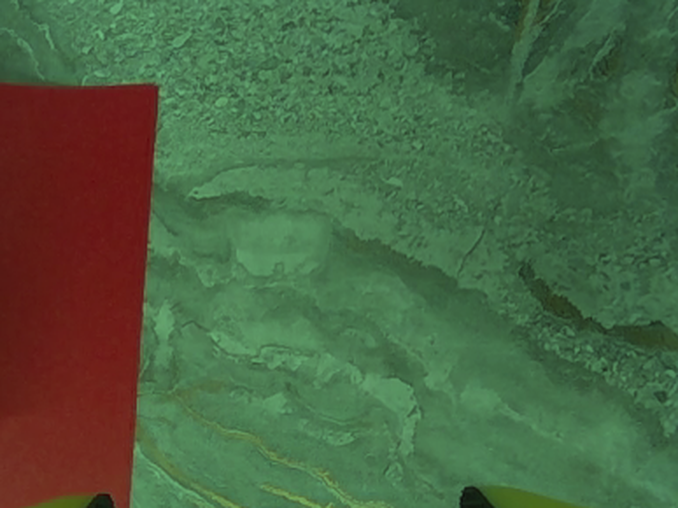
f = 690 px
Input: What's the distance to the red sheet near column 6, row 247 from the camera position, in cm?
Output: 17.9 cm.
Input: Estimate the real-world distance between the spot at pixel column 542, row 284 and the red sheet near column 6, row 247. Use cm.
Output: 13.7 cm.
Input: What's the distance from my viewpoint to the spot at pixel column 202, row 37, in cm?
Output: 17.0 cm.
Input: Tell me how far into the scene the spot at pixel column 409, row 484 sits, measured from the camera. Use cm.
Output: 15.2 cm.
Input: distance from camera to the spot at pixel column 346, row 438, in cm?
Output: 15.7 cm.
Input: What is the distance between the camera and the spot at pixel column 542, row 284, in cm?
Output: 14.5 cm.
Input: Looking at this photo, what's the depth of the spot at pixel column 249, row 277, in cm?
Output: 16.5 cm.
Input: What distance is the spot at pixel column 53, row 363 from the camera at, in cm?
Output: 17.8 cm.
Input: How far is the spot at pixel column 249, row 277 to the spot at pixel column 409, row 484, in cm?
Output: 6.0 cm.
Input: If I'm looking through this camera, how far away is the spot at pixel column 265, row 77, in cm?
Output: 16.5 cm.
